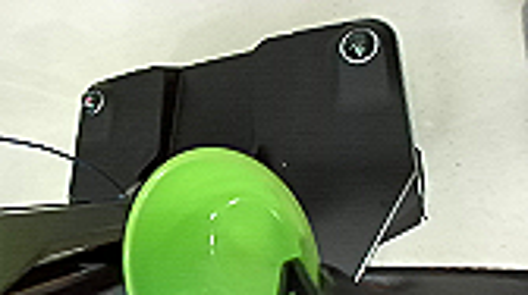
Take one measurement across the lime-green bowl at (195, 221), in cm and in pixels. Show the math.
Real size ≈ 11.1 cm
Edges: (127, 221), (306, 221)
Size in the image = 306 − 127 = 179 px
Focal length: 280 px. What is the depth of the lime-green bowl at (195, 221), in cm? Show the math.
Distance = focal length × real size ÷ size in the image = 280 × 11.1 ÷ 179 = 17.4 cm
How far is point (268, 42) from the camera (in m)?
0.478
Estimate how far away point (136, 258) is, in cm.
17.4
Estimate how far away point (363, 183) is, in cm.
38.7
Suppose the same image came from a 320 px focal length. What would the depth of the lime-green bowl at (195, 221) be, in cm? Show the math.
Distance = focal length × real size ÷ size in the image = 320 × 11.1 ÷ 179 = 19.8 cm
